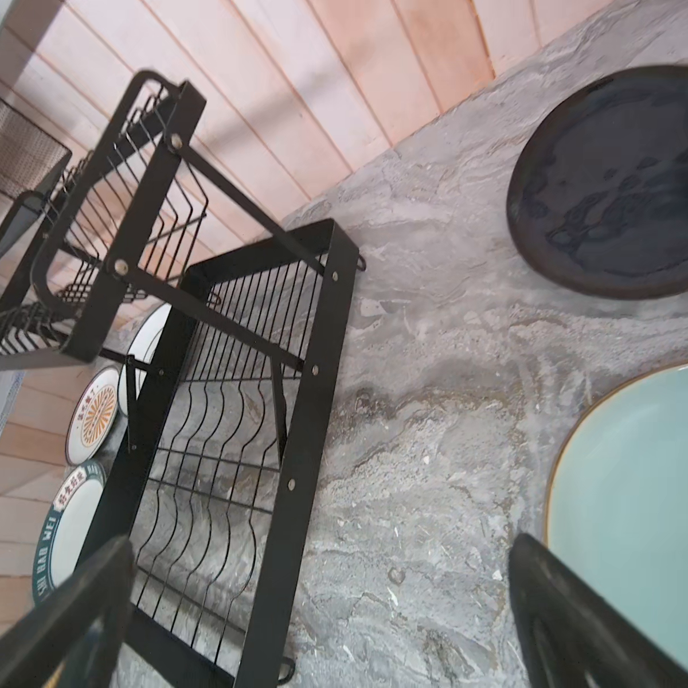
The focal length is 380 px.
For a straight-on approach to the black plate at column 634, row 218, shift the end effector 23.6 cm right and 3.4 cm up.
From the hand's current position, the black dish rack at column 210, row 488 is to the left.
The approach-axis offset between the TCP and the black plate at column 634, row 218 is 22.5 cm.
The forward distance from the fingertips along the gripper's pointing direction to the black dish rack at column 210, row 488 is 27.7 cm.
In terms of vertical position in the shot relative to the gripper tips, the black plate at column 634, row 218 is further up.
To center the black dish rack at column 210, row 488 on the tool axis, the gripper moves 12.6 cm left and 27.3 cm down.
